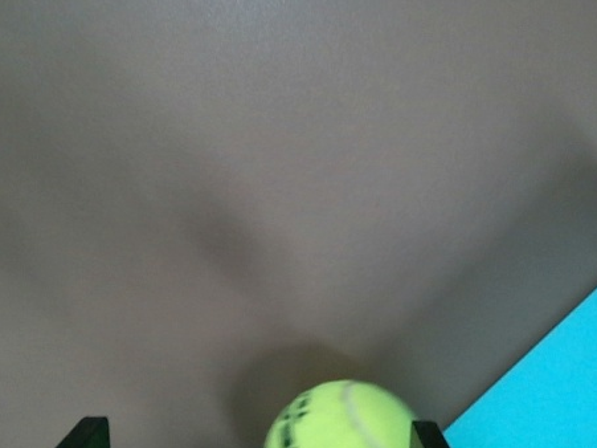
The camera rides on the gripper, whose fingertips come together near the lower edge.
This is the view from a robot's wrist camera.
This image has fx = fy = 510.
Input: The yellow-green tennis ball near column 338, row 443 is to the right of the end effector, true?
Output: yes
